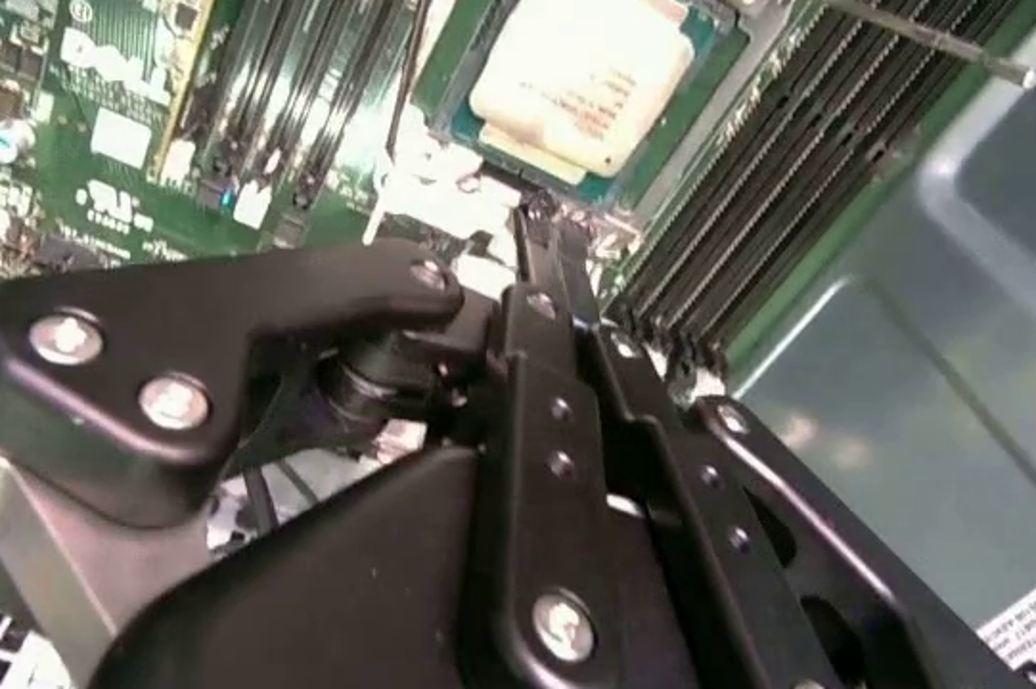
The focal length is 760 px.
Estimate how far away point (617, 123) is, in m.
0.182
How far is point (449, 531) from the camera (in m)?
0.078
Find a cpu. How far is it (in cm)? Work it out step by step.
Position in the image: (585, 73)
Opposite edges: (510, 19), (662, 108)
Size in the image = sqrt((662 - 510)**2 + (108 - 19)**2) = 176 px
Real size ~ 4.2 cm
Depth = focal length * real size / size in the image = 760 * 4.2 / 176 = 18.1 cm
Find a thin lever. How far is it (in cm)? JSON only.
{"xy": [904, 27], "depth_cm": 13.1}
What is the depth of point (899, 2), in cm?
17.2
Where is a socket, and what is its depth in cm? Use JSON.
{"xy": [437, 178], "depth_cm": 19.3}
